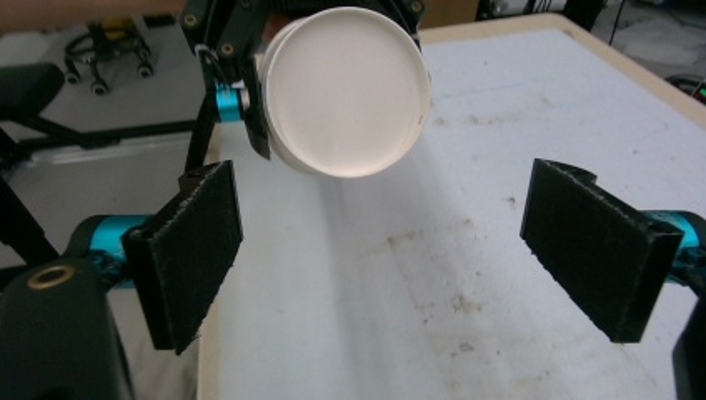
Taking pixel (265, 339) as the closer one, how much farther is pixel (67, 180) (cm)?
108.3 cm
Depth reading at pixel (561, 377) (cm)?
22.6 cm
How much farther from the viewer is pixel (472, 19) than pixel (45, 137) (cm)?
41.6 cm
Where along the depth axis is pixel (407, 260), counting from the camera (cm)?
28.7 cm
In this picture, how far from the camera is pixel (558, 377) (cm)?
22.6 cm
